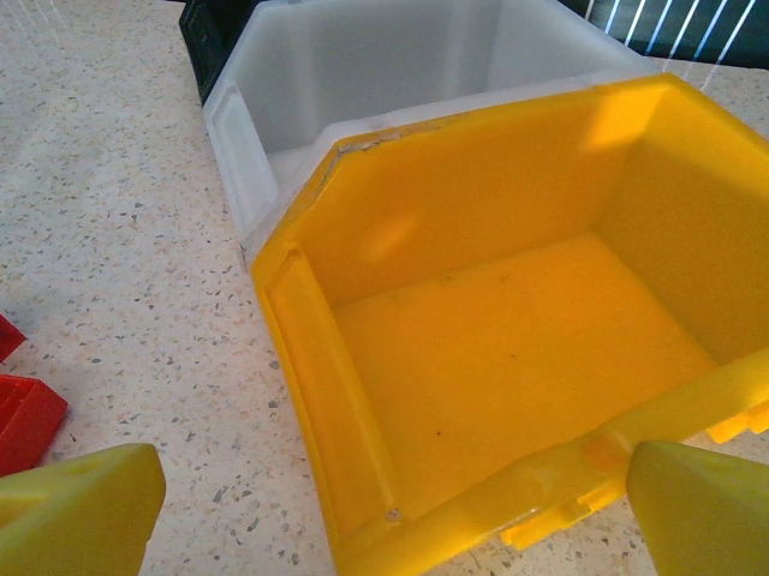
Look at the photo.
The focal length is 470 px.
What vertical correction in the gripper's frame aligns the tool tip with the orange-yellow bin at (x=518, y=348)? Down: 4cm.
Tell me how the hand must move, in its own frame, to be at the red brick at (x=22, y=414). Left: 12cm, down: 3cm, forward: 5cm.
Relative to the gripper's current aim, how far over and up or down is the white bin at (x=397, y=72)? Right: 0cm, up: 7cm.
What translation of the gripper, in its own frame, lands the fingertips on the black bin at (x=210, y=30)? Left: 11cm, up: 9cm, forward: 26cm.
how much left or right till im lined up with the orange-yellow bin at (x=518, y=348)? Right: 5cm.
